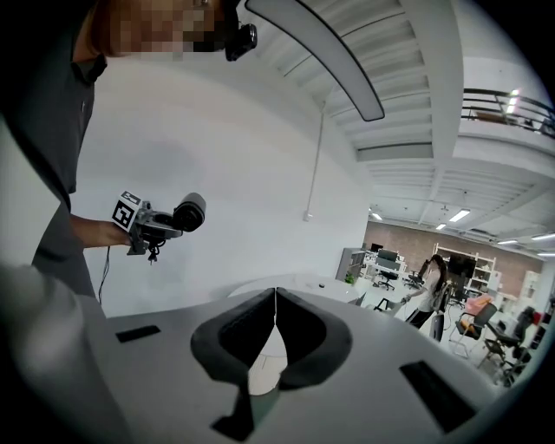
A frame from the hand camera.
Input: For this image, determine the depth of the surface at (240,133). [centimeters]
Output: 74.2 centimeters
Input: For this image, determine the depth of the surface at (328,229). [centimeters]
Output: 150.7 centimeters
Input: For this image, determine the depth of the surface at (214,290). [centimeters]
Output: 78.6 centimeters
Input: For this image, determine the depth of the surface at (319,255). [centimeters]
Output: 148.1 centimeters
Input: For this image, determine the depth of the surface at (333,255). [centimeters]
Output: 169.5 centimeters
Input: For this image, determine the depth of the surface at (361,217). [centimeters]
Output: 215.6 centimeters
